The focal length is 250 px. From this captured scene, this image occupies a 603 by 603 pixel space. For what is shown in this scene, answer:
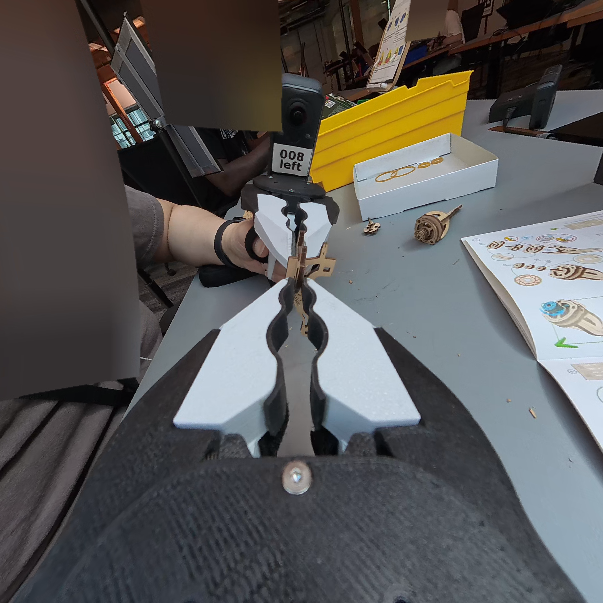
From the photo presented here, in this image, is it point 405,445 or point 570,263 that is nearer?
point 405,445

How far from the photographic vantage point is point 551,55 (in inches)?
89.16

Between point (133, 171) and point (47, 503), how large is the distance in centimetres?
128.1

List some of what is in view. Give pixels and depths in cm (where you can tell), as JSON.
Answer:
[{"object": "open instruction booklet", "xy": [548, 293], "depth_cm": 17.0}, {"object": "yellow bin", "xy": [391, 124], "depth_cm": 44.8}, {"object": "thin wooden strip", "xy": [302, 315]}, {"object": "white box", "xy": [463, 182], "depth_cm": 32.1}, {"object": "round wooden subassembly", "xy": [430, 226], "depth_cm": 26.6}]

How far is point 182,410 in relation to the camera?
6.7 cm

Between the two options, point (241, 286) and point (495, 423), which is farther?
point (241, 286)

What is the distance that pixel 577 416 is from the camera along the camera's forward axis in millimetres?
131

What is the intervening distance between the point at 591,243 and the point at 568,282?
0.059 m

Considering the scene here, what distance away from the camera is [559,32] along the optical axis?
1490 millimetres

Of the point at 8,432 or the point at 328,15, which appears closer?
the point at 8,432

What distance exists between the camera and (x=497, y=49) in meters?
1.997

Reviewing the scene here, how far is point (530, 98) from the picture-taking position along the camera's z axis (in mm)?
457

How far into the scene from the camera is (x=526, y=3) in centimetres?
153.8

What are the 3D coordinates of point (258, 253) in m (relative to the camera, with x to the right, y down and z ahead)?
(-0.041, -0.046, 0.242)

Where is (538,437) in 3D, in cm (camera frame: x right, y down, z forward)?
(12.2, 7.0, 13.0)

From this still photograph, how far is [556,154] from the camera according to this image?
13.04 inches

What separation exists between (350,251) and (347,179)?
0.851 feet

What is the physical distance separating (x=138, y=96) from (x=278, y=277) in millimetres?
765
